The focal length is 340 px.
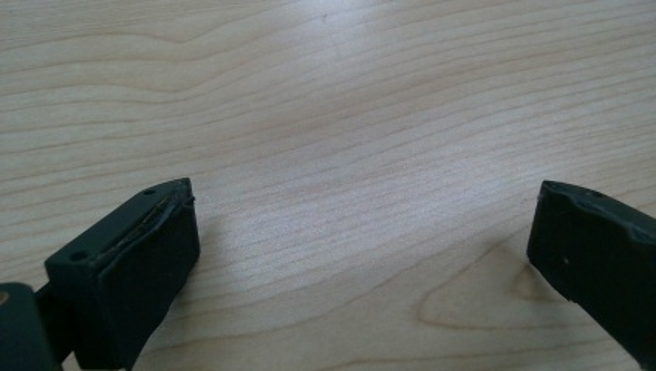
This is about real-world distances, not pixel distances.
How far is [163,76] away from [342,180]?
0.078m

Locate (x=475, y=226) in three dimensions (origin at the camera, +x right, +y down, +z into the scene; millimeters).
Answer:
(44, 12, 100)

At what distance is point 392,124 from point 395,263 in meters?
0.048

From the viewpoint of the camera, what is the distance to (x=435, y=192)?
10.5 centimetres

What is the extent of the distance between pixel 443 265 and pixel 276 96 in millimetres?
79

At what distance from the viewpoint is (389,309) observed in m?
0.090

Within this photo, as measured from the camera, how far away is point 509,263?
0.096 meters

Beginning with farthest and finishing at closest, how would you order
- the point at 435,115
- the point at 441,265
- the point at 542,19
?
the point at 542,19 → the point at 435,115 → the point at 441,265

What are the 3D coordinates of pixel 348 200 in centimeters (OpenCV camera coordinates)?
(0.6, 0.4, 10.3)

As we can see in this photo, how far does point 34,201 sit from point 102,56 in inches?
2.35

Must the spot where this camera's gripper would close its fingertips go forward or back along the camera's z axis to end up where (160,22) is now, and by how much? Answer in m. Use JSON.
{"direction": "forward", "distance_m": 0.023}

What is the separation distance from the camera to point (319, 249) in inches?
3.82

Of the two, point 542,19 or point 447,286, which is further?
point 542,19

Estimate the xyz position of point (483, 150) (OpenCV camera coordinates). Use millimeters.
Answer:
(52, -12, 111)

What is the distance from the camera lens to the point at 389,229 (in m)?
0.100

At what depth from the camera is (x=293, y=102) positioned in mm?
119

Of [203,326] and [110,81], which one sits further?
[110,81]

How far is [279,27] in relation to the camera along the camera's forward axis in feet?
0.441

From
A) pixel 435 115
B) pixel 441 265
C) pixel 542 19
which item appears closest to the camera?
pixel 441 265

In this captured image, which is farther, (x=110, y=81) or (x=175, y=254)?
(x=110, y=81)

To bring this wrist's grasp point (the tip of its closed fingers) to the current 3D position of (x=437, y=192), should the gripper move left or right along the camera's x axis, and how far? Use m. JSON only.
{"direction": "right", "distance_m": 0.024}

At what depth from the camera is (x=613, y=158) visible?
0.363 ft

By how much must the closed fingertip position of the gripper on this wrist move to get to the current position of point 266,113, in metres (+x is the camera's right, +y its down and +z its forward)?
(-0.031, -0.027, 0.005)

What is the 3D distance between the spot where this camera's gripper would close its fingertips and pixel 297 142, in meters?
0.026

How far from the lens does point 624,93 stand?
4.82 inches

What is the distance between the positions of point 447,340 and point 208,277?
0.067 meters
